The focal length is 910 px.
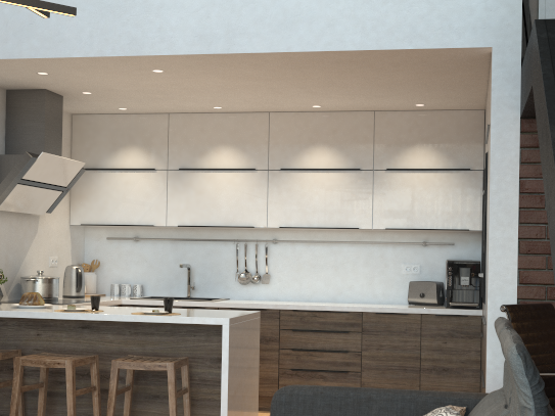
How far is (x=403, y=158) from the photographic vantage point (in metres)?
7.19

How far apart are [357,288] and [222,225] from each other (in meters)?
1.24

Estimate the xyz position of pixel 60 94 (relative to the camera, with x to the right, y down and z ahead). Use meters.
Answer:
(-1.62, -0.85, 6.86)

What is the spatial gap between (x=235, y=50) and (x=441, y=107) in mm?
2283

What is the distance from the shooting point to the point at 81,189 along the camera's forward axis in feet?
25.4

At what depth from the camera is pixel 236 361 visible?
5.44 metres

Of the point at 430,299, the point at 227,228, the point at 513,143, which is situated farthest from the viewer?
the point at 227,228

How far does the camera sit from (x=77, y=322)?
5.70 meters

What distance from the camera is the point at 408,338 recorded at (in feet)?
22.4

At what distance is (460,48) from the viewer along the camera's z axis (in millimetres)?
5104

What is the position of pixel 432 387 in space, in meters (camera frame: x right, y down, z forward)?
(1.17, 1.36, 6.78)

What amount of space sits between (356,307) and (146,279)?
2015 millimetres

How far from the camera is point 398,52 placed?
5239 millimetres

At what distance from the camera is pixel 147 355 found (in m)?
5.60

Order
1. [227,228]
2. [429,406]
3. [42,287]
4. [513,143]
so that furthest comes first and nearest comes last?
[227,228]
[42,287]
[513,143]
[429,406]

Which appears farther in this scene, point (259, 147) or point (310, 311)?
point (259, 147)

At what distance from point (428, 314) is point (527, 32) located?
232 cm

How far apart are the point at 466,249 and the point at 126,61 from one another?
10.7 feet

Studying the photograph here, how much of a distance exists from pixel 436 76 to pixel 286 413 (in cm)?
284

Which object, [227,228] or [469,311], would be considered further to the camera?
[227,228]

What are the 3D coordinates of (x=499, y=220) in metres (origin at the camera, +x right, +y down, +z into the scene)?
(1.22, 0.07, 4.98)

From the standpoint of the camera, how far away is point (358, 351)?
6.91 metres

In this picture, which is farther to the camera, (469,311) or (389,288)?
(389,288)
